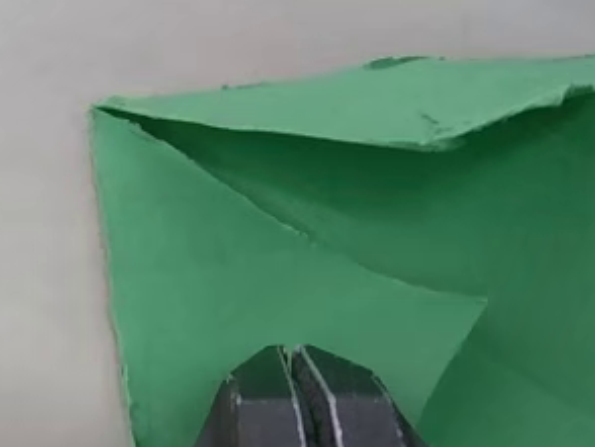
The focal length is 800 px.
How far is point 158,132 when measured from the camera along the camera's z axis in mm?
131

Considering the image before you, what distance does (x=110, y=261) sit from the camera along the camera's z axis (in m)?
0.11

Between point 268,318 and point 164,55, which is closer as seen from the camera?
point 268,318

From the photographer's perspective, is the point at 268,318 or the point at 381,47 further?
the point at 381,47

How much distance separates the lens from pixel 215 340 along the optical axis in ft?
0.33

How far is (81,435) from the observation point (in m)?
0.10

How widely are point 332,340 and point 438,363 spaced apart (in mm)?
15

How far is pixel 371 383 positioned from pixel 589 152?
0.09 m

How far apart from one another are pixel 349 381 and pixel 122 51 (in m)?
0.09

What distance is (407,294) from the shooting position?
0.369 ft

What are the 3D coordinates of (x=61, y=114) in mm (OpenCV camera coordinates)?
(-39, -18, 133)

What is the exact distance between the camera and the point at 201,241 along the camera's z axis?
11.4 cm

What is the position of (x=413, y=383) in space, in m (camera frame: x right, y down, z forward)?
(0.015, 0.021, 0.102)

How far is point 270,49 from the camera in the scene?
0.15 m

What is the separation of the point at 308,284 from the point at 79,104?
53mm

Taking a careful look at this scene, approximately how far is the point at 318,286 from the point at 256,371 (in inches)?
1.28

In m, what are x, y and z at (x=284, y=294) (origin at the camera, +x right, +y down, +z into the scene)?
(-0.002, 0.010, 0.108)

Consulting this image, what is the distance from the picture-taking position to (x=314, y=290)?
11.0cm

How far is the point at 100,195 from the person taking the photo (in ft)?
0.39

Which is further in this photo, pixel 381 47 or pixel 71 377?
pixel 381 47
